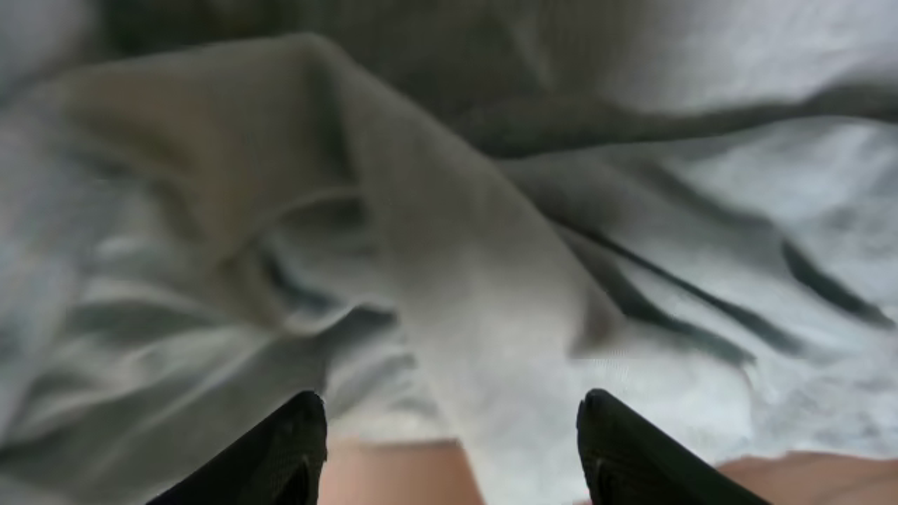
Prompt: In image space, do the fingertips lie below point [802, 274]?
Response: yes

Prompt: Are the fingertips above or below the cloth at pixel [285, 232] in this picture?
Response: below

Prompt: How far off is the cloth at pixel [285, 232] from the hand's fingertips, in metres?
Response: 0.050 m

